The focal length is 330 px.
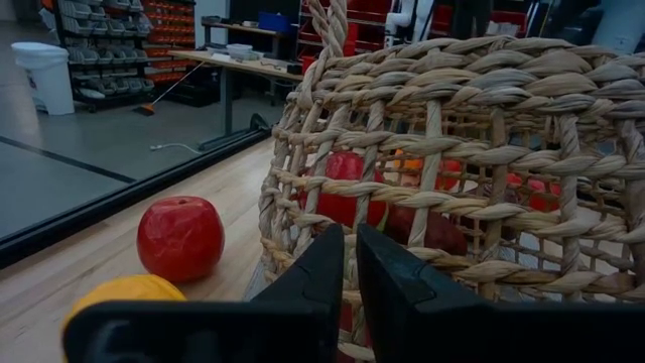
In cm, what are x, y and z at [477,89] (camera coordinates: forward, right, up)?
(11.0, 5.1, 3.2)

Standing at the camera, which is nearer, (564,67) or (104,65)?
(564,67)

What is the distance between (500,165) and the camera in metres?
0.105

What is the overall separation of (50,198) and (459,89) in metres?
2.256

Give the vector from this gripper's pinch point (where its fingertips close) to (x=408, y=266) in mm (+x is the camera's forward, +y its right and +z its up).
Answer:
(-36, 9, 1)

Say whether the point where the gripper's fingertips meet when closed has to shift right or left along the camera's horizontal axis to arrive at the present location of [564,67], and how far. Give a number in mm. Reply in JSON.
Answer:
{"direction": "right", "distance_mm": 71}

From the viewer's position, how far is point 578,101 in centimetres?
10.2

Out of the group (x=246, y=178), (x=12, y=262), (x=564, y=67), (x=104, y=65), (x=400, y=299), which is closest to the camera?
(x=400, y=299)

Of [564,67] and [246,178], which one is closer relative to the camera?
[564,67]

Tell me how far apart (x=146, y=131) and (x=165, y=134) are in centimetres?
18.1

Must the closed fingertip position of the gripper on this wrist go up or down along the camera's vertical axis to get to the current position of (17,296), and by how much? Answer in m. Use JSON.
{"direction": "down", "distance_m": 0.076}

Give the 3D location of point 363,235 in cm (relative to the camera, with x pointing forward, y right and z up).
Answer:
(9.6, 1.1, -1.5)

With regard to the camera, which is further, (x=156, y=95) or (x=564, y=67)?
(x=156, y=95)

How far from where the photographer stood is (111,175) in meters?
2.075

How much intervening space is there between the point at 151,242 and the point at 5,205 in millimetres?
1994

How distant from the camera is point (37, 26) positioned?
3639mm

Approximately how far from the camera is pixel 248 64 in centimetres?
229.3

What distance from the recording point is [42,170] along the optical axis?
2.010 m

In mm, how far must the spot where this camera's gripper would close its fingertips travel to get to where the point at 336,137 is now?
40

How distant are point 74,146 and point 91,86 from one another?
110.2 centimetres

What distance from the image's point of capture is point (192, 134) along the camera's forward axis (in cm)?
295.2

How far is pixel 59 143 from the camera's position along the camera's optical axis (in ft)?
7.801

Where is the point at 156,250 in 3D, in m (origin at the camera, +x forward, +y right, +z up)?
(0.294, -0.153, -0.060)

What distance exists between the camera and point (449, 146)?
10.9cm

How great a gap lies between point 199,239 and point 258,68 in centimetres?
205.3

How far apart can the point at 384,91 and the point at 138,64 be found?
4.095 metres

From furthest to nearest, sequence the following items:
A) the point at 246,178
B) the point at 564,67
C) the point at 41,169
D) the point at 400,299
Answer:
the point at 41,169 → the point at 246,178 → the point at 564,67 → the point at 400,299
